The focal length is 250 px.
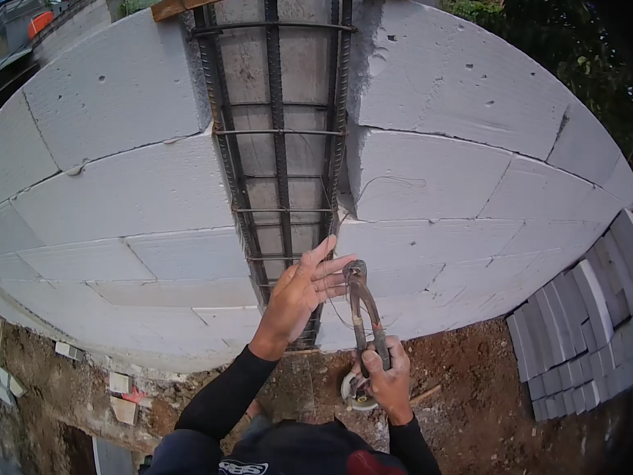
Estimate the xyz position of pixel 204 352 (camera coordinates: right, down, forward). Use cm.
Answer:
(-61.0, 64.0, 118.2)

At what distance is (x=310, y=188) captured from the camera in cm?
54.1

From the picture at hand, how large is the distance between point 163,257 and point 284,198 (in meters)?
0.31

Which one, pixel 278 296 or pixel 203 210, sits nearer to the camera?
pixel 278 296

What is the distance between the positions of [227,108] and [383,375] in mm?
479

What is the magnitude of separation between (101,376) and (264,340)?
1921mm

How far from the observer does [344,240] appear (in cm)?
54.0

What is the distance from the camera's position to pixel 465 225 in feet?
1.75

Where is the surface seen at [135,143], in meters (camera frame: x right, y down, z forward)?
(-0.257, -0.142, 0.275)

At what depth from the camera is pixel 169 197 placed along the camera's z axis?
0.37 meters

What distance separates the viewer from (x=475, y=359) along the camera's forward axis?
1.25 meters

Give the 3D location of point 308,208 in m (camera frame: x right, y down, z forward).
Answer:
(-0.019, -0.069, 0.582)

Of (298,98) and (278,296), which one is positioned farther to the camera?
(298,98)

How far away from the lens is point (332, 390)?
1.24 m

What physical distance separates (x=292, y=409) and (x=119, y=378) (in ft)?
4.11

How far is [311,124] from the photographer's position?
419mm

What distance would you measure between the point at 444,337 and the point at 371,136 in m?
1.49

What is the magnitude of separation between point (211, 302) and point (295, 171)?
0.46 meters

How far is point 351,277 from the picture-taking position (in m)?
0.31

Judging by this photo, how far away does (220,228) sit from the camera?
1.492ft
